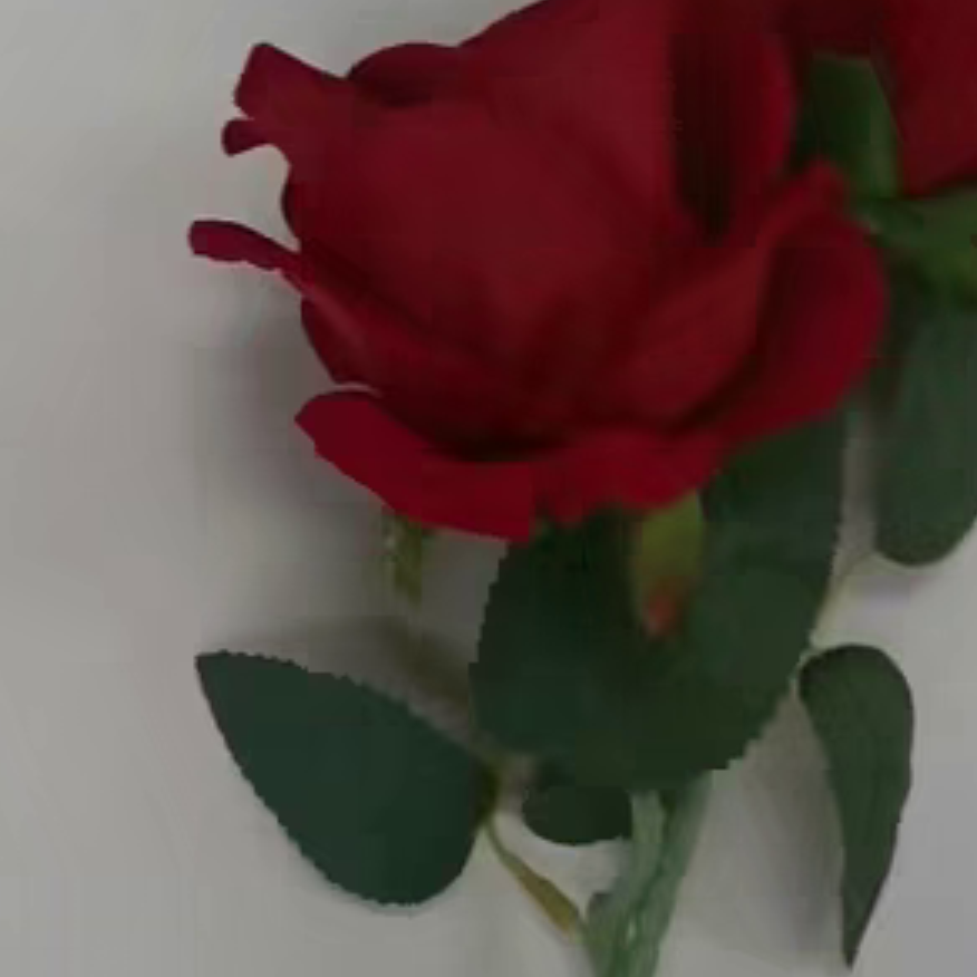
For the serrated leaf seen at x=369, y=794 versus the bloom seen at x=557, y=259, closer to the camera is the bloom.
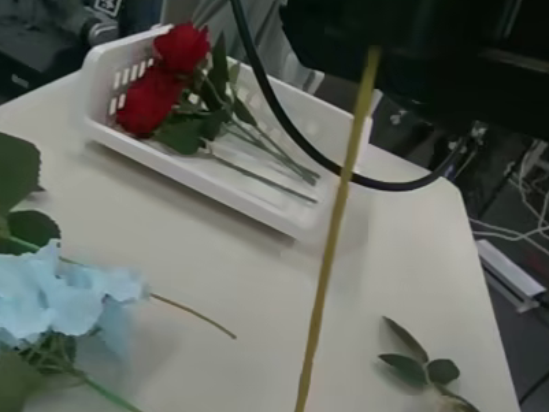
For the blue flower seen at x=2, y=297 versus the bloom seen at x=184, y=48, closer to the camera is the blue flower.
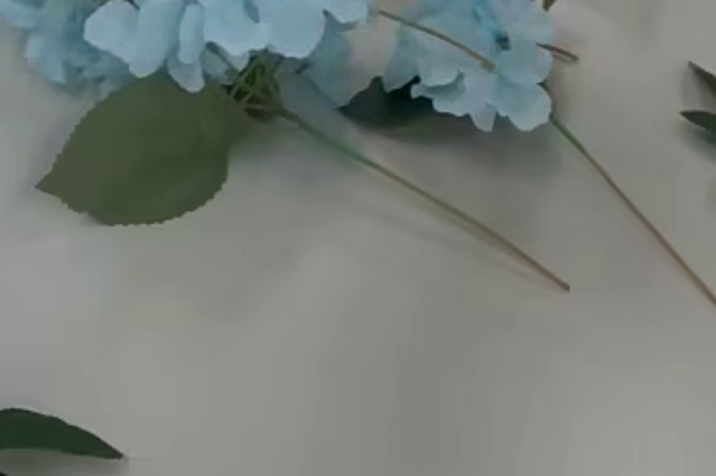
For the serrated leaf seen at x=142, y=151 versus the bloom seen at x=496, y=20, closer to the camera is the serrated leaf.
